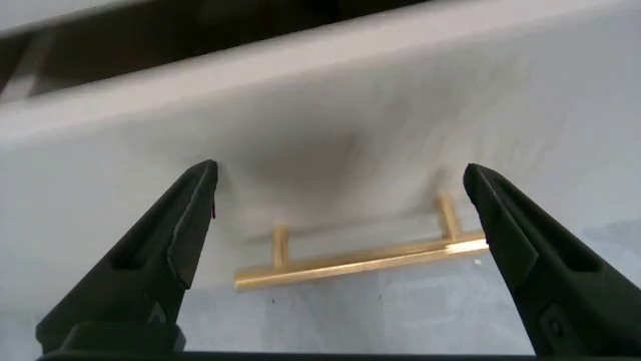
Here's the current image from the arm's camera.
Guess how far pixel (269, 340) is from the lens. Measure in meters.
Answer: 0.597 m
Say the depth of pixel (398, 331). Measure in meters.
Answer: 0.549 m
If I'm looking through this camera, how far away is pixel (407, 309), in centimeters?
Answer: 56.2 cm
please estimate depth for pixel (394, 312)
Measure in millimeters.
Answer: 565 mm
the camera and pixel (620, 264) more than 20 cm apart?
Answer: yes
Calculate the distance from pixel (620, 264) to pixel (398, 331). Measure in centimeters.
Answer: 37.6 cm
